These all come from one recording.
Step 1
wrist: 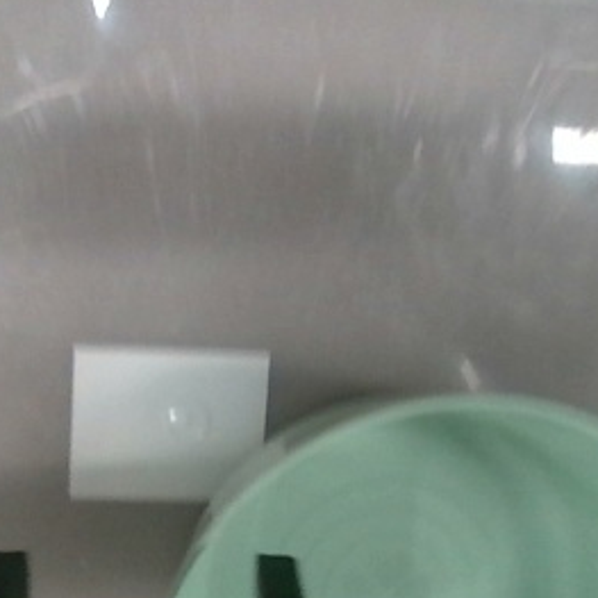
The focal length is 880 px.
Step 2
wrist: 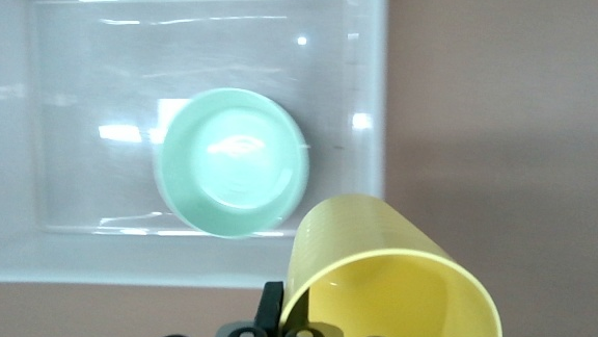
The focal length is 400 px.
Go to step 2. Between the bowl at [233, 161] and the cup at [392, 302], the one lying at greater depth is the bowl.
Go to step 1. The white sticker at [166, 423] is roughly 5 centimetres across.
